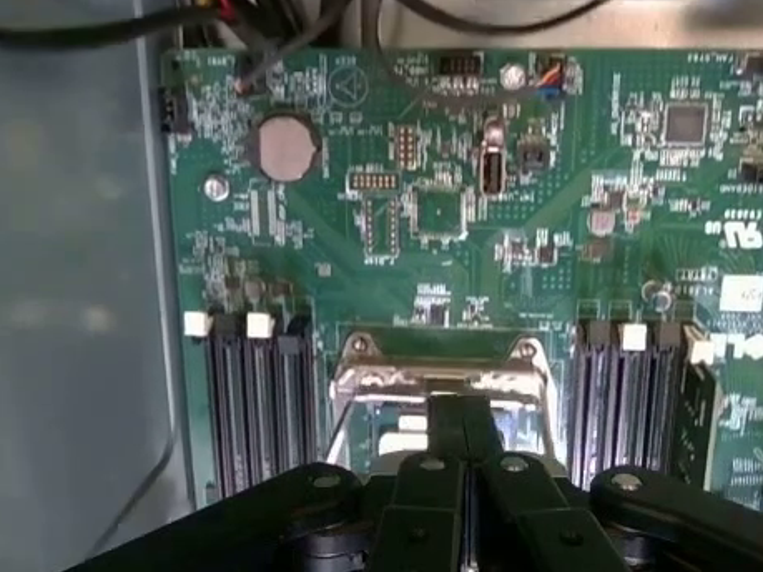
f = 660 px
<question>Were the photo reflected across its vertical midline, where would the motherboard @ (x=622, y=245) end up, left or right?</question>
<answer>left</answer>
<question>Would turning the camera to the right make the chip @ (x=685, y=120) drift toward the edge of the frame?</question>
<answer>no</answer>
